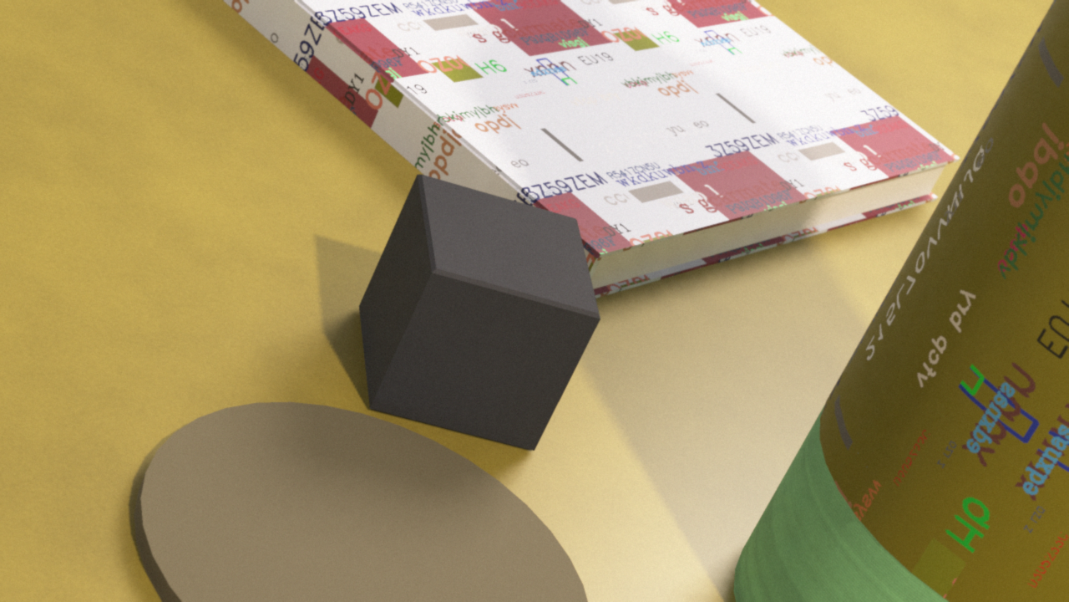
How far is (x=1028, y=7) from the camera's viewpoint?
2.841 ft

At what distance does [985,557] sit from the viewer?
0.469 meters

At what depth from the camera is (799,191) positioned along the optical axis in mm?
651

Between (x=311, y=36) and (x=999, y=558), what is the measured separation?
0.776 ft

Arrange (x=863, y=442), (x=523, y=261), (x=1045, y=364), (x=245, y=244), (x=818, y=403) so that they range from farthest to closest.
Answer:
(x=818, y=403) > (x=245, y=244) > (x=523, y=261) > (x=863, y=442) > (x=1045, y=364)

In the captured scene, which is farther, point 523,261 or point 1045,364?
point 523,261

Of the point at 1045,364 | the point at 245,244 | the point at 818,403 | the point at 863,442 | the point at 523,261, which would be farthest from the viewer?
the point at 818,403

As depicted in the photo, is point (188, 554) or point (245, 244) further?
point (245, 244)

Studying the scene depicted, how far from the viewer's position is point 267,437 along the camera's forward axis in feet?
1.629

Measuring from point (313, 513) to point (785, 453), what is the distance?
0.133 metres

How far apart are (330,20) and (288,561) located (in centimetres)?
19.4

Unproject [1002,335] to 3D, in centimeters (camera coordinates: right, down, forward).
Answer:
(8.2, 0.6, 45.8)

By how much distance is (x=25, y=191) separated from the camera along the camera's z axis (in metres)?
0.540

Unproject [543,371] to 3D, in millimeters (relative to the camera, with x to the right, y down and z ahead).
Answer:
(2, 14, 524)

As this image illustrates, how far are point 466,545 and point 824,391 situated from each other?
0.138 meters

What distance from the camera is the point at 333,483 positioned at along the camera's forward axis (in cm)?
49.3

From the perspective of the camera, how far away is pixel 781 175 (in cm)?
65.4

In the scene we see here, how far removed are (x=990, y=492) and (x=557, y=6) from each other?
257 mm

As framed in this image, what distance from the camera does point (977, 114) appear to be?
774mm

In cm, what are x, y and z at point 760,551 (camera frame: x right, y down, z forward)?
(4.5, 4.9, 51.6)

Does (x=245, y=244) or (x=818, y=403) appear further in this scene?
(x=818, y=403)

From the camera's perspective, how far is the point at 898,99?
2.493ft
